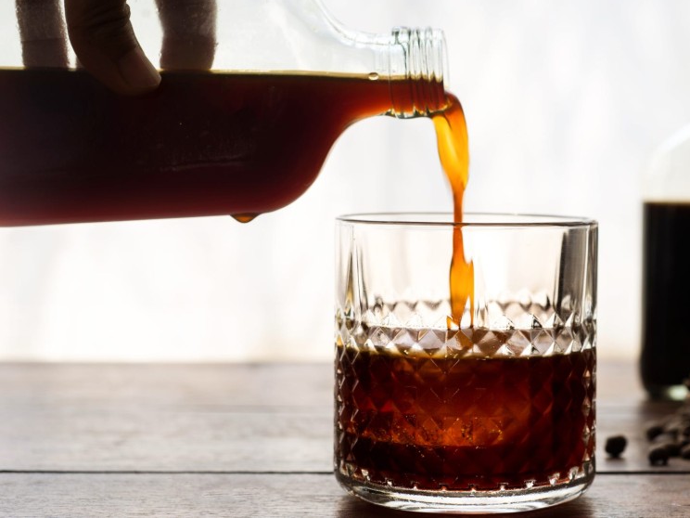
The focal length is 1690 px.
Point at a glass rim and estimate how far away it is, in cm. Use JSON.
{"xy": [468, 219], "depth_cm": 62.6}
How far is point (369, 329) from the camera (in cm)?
56.7
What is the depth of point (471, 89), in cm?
99.0
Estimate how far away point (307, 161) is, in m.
0.580
